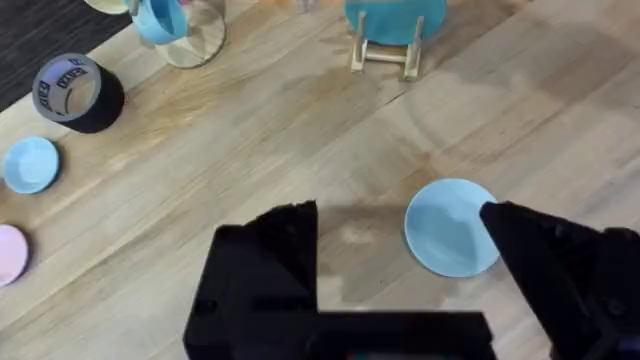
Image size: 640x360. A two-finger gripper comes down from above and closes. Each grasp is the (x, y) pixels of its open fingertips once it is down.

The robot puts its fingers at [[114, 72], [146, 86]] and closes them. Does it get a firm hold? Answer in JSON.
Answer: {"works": false, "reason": "finger_hits_object"}

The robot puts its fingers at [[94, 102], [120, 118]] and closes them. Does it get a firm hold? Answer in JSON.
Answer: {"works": true}

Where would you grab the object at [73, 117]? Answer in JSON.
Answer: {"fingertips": [[48, 130], [72, 101]]}

